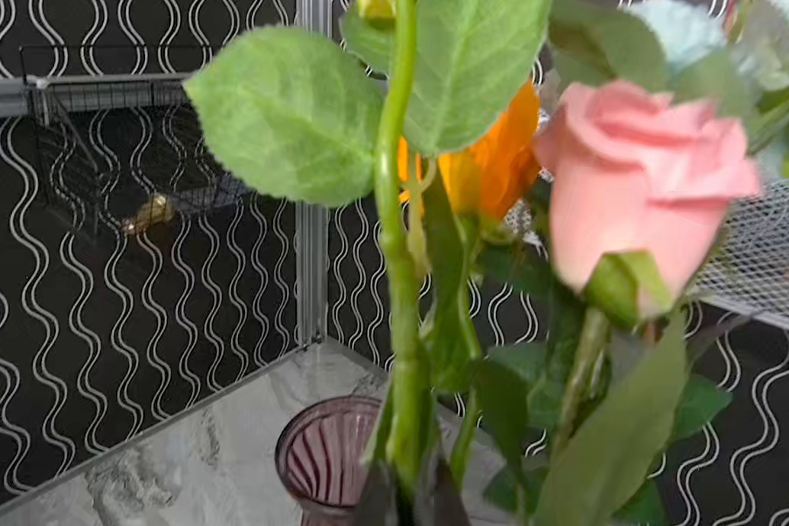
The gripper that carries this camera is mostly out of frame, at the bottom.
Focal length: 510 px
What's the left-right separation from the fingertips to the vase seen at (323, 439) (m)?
Around 0.066 metres left.
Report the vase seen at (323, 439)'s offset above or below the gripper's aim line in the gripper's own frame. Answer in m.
The gripper should go 0.221 metres down.
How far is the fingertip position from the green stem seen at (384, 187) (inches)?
2.1 inches, roughly.
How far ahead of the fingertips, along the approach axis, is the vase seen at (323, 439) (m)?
Roughly 0.196 metres.
